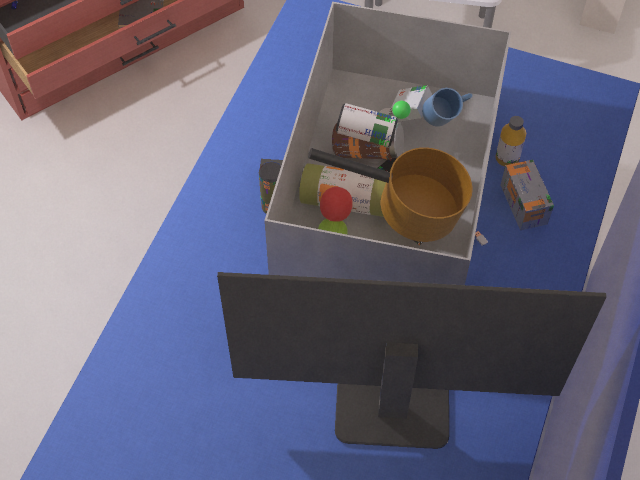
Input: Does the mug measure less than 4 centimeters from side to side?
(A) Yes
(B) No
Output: (B) No
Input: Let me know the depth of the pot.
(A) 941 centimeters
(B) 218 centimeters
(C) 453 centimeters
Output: (B) 218 centimeters
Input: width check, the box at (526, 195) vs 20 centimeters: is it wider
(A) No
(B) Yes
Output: (A) No
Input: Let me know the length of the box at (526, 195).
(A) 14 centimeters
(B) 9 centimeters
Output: (A) 14 centimeters
